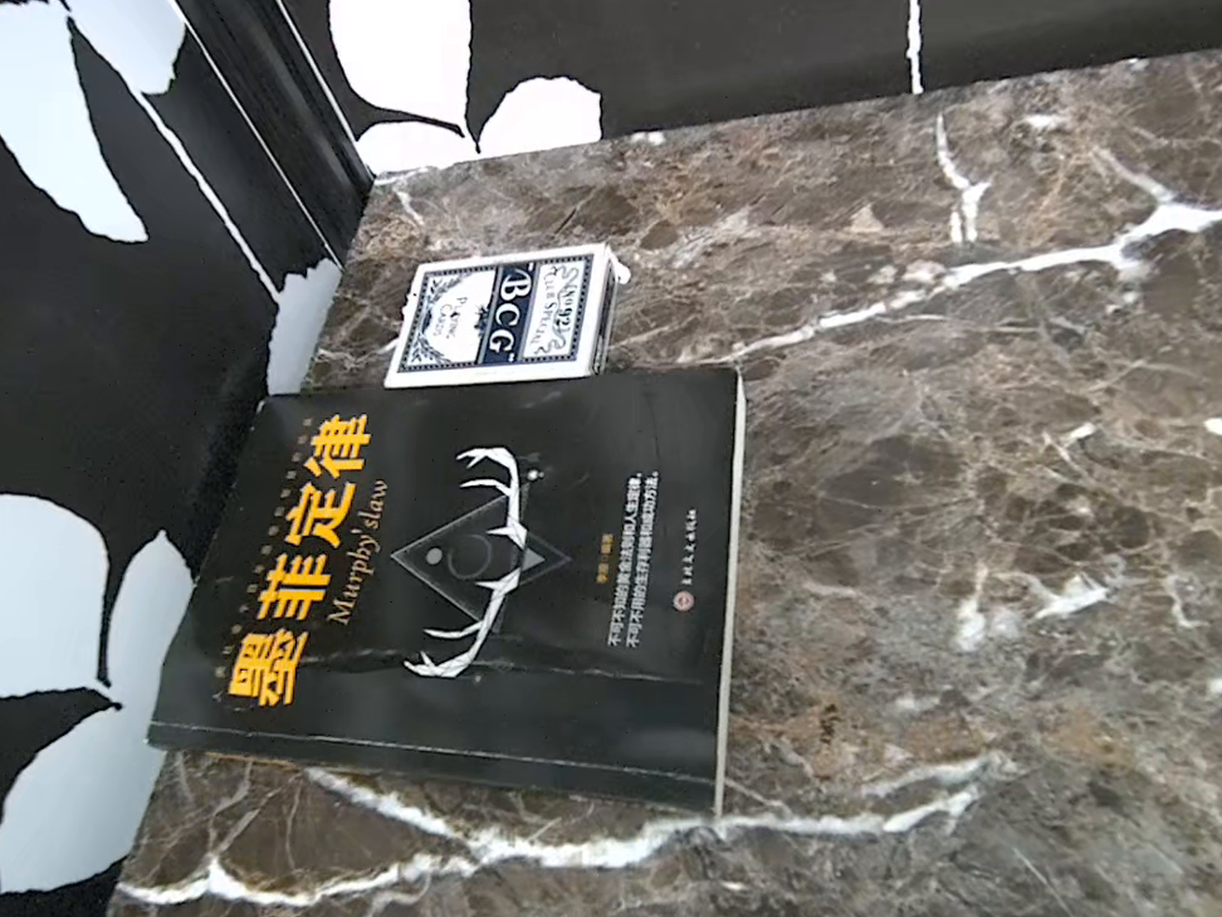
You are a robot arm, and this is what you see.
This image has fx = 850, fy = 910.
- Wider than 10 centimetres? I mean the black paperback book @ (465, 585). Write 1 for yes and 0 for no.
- 1
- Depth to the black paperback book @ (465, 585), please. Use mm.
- approx. 299 millimetres
